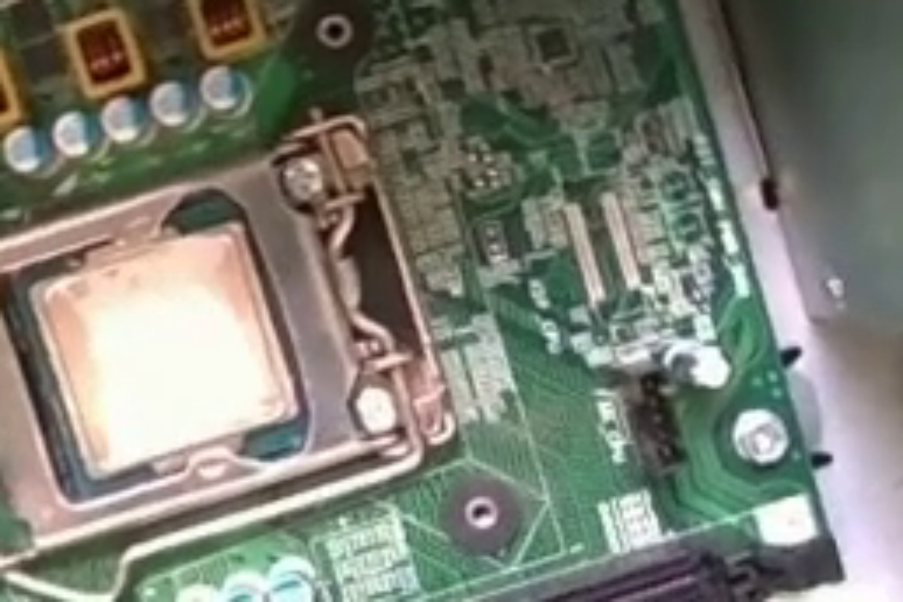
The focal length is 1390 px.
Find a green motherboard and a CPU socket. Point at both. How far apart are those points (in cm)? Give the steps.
Green motherboard: at (190, 43), depth ≈ 20.3 cm
CPU socket: at (183, 362), depth ≈ 20.2 cm
Difference across the image ≈ 4.7 cm
Depth difference = 20.3 − 20.2 = 0.1 cm
Straight-line distance = √(difference across the image² + depth difference²) = √(4.7² + 0.1²) = 4.7 cm
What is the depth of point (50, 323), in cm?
20.1
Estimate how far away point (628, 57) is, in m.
0.20
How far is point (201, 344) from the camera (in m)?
0.20
